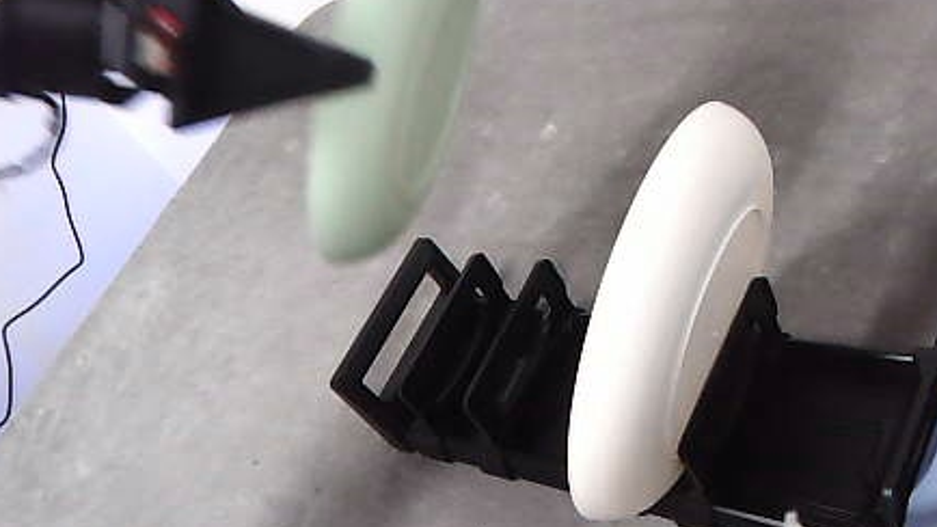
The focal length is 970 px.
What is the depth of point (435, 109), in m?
0.448
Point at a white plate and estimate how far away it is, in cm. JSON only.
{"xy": [687, 255], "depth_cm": 37.6}
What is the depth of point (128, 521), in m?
0.742
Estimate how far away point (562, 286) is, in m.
0.595
